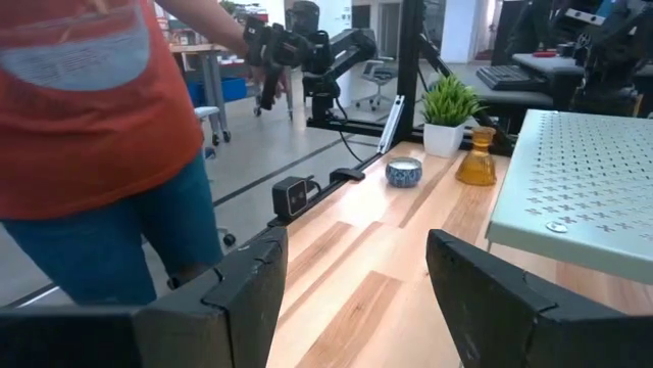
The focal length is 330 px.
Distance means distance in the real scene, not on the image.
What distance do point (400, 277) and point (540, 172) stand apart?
0.614 feet

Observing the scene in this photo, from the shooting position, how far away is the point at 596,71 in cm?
54.1

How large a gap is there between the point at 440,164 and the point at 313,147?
9.628 ft

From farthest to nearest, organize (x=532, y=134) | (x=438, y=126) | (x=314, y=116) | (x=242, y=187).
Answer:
(x=242, y=187)
(x=314, y=116)
(x=438, y=126)
(x=532, y=134)

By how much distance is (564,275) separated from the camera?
0.36m

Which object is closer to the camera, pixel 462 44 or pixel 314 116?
pixel 314 116

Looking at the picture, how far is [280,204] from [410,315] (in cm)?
23.4

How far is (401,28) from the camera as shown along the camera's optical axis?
2.367 feet

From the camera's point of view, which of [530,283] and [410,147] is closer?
[530,283]

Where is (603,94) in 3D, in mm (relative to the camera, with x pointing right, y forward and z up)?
(484, 573, 160)

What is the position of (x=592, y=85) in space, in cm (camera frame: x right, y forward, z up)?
(46.5, 57.3, 17.6)

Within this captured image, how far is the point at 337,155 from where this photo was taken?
3.35 meters

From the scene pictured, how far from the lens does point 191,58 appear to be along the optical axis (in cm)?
334.0

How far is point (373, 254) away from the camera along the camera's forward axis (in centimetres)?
40.5

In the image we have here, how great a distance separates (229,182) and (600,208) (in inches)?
109.07

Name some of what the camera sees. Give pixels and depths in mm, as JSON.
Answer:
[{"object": "green perforated stand", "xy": [582, 184], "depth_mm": 214}, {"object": "person", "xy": [112, 133], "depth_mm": 457}]

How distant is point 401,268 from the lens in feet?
1.25

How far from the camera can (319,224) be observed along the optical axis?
470 mm
